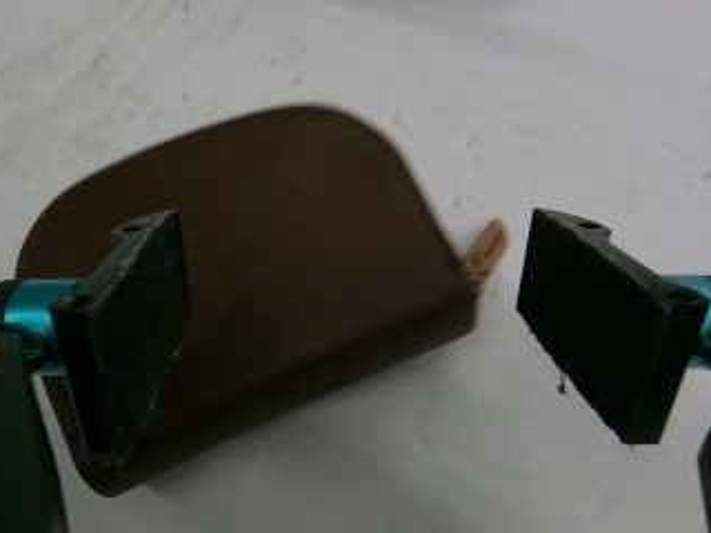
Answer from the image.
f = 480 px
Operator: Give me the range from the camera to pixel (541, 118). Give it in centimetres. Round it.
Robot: roughly 18 centimeters
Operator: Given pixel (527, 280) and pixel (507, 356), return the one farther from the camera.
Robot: pixel (507, 356)
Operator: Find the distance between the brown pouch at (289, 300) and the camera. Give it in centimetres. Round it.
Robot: roughly 11 centimeters
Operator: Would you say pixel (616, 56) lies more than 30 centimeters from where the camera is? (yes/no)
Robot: no
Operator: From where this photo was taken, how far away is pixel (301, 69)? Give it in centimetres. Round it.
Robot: roughly 19 centimeters
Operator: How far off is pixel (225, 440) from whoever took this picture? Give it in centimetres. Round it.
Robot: roughly 11 centimeters
